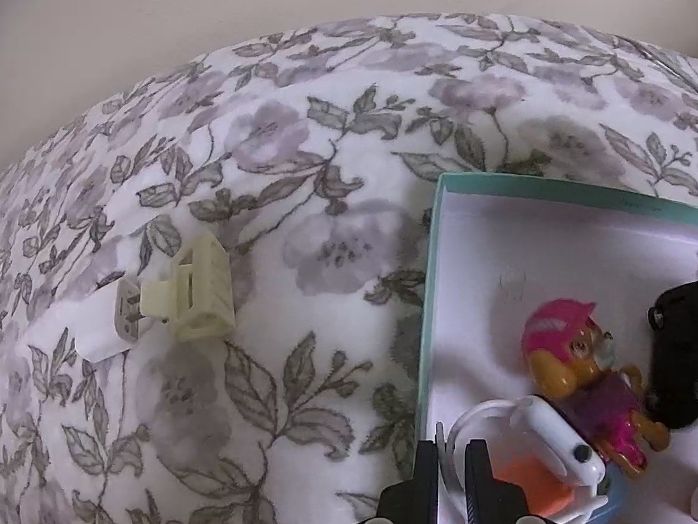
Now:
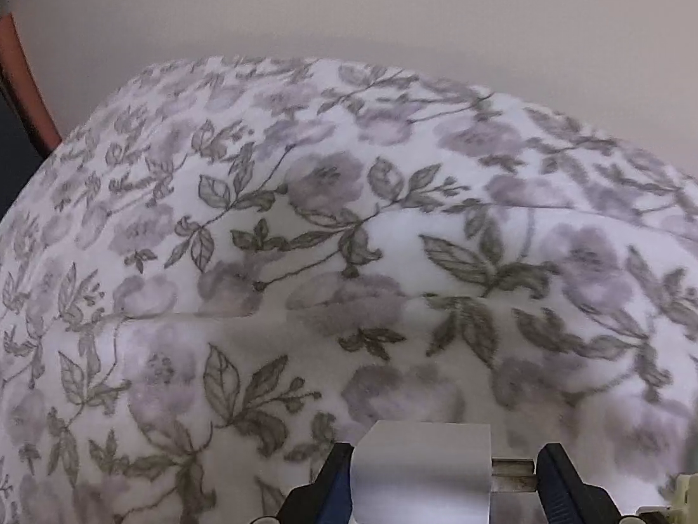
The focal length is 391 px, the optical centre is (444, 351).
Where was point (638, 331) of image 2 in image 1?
[317, 160]
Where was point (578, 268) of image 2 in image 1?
[249, 142]
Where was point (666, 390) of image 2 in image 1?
[357, 196]
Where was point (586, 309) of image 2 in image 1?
[256, 169]
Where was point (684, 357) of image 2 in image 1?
[381, 157]
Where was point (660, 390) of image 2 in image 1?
[349, 199]
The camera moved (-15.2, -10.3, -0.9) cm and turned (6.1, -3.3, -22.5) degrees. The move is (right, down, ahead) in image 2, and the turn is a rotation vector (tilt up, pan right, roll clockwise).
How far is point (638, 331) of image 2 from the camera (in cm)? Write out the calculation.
In image 1: (317, 160)
Lens distortion: too large to triangulate
Depth by eye: about 24.2 cm
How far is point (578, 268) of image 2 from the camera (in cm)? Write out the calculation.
In image 1: (249, 142)
Lens distortion: too large to triangulate
Depth by eye: about 24.9 cm
